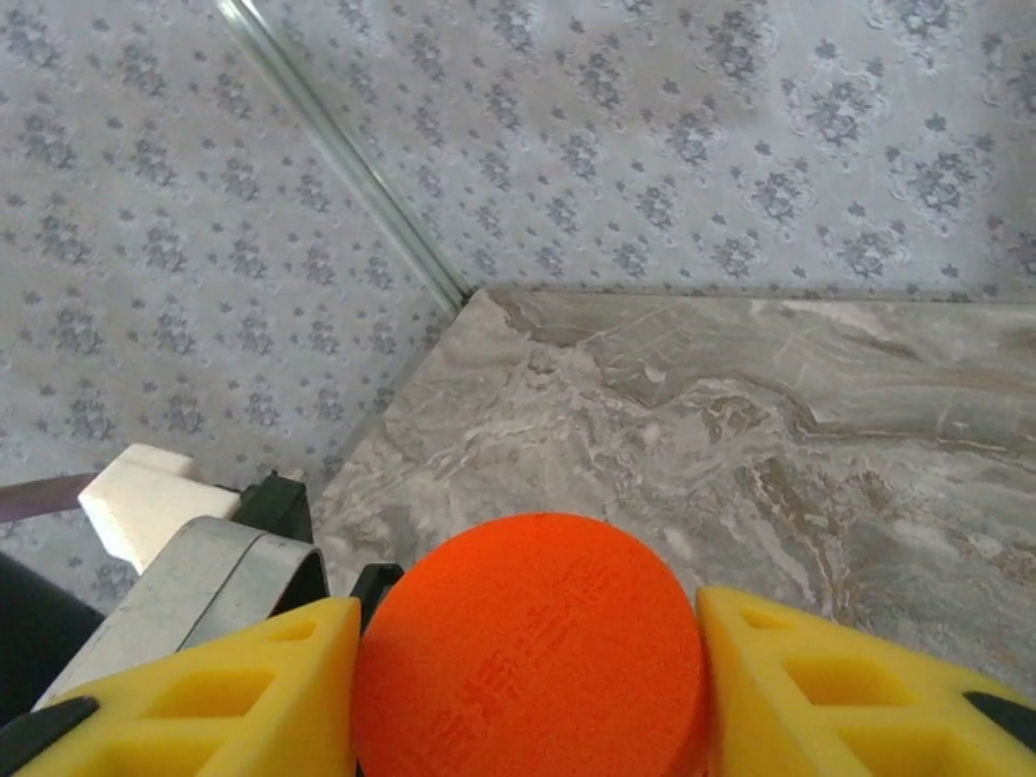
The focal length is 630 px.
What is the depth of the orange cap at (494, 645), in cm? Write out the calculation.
True size ≈ 4.6 cm
Edge pixels: (361, 645), (701, 645)
Apparent size = 701 - 361 = 340 px
Distance from the camera = focal length × true size / apparent size = 630 × 4.6 / 340 = 8.5 cm
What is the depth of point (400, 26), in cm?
59.5
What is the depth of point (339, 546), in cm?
66.6
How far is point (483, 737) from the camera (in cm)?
7.6
